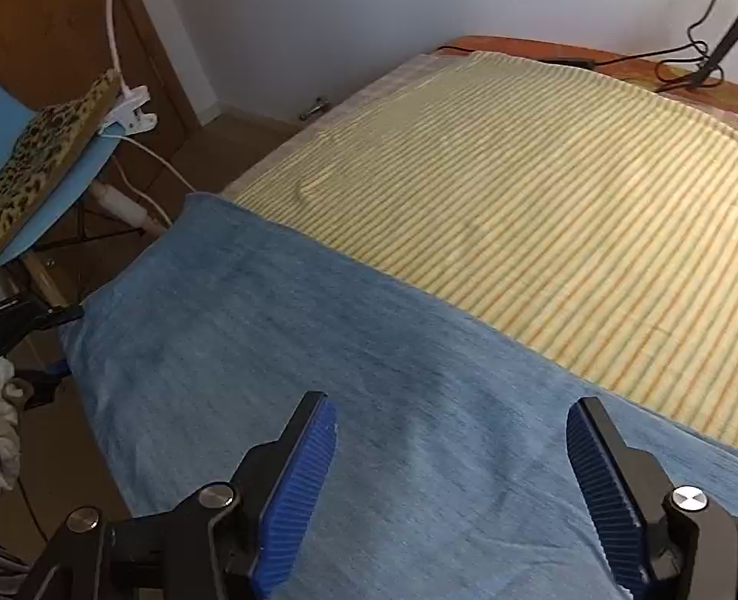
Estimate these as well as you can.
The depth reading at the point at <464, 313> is 10.7 in.
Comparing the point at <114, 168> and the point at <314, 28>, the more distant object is the point at <114, 168>.
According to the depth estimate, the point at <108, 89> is 24.2 in from the camera.
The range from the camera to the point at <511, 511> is 7.8 in.
